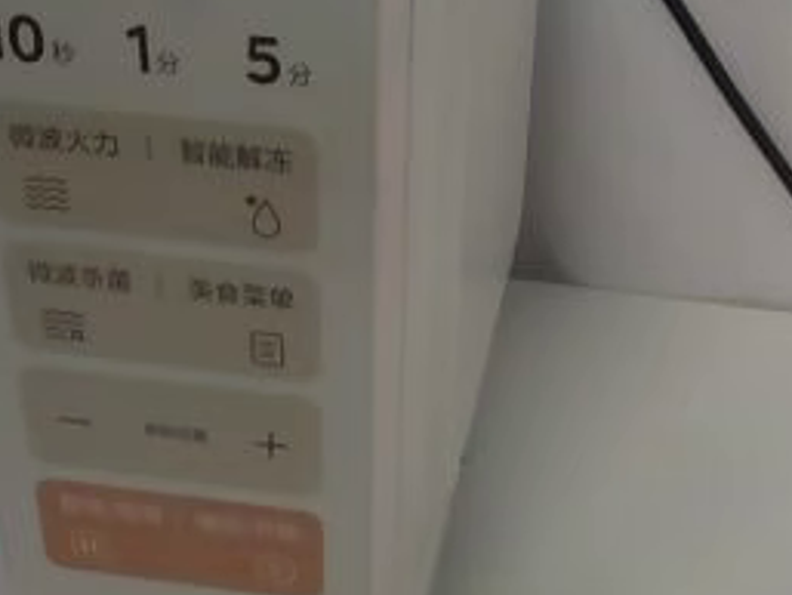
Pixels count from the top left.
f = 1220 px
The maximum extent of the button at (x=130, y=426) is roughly 0.058 m.
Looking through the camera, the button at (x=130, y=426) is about 0.232 m away.
